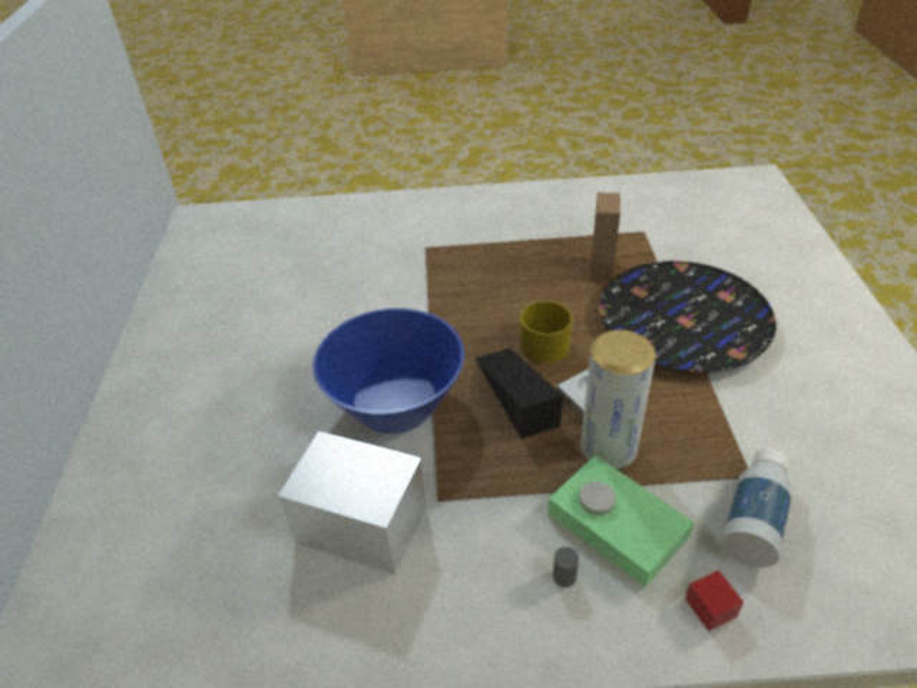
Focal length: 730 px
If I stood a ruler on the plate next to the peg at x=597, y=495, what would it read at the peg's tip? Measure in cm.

0.8 cm

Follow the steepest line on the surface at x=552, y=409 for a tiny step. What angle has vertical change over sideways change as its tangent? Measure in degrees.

90°

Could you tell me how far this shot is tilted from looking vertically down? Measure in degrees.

47°

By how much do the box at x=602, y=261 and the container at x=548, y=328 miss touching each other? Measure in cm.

10.5 cm

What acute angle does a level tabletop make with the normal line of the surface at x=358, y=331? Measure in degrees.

25°

